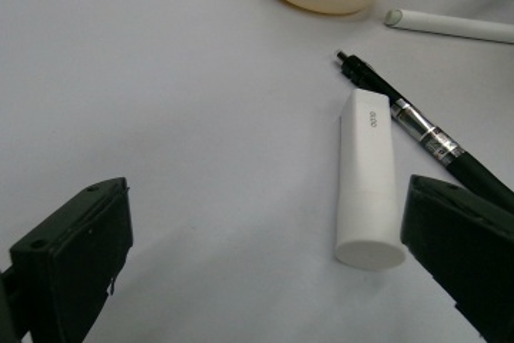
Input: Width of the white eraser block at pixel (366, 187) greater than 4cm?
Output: No.
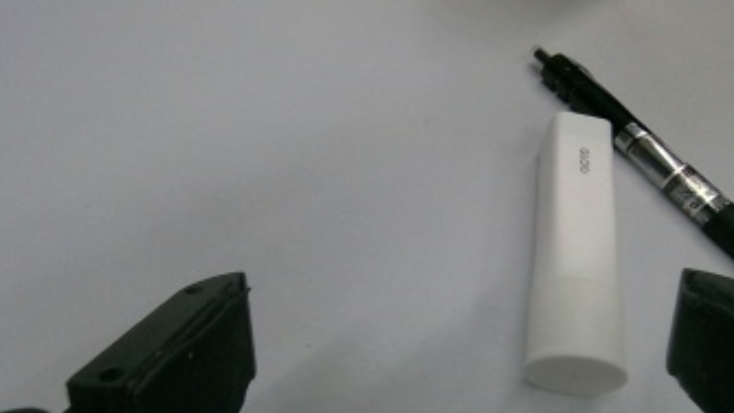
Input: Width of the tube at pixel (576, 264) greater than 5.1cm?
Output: No.
